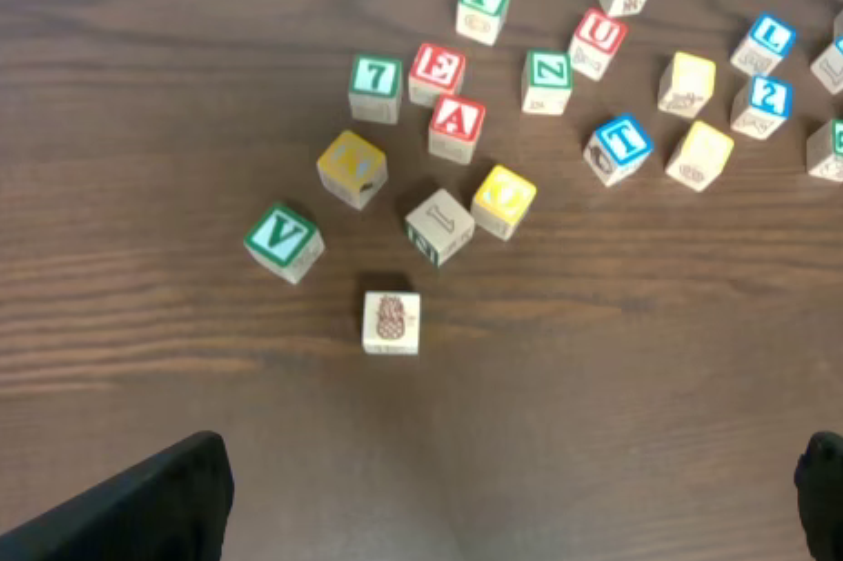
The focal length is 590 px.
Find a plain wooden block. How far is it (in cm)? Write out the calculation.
Position in the image: (389, 305)
Endpoints: (391, 293), (391, 353)
Apparent size = 353 - 293 = 60 px
Physical size ≈ 3.3 cm
Distance = focal length * physical size / apparent size = 590 * 3.3 / 60 = 32.5 cm
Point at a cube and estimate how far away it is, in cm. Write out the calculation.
Position in the image: (507, 193)
Endpoints: (485, 227), (519, 176)
Apparent size = sqrt((519 - 485)^2 + (227 - 176)^2) = 61 px
Physical size ≈ 3.8 cm
Distance = focal length * physical size / apparent size = 590 * 3.8 / 61 = 36.8 cm
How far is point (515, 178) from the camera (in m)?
0.364
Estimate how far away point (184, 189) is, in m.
0.362
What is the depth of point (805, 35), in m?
0.481
